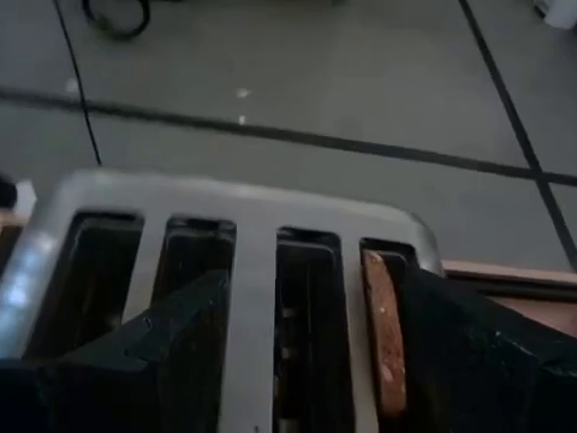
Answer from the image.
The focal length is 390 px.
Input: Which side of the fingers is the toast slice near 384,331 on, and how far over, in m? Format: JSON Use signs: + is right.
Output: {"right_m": 0.036}
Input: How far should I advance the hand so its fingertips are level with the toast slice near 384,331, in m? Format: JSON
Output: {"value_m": 0.061}
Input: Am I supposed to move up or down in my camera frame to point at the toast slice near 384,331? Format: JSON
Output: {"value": "down"}
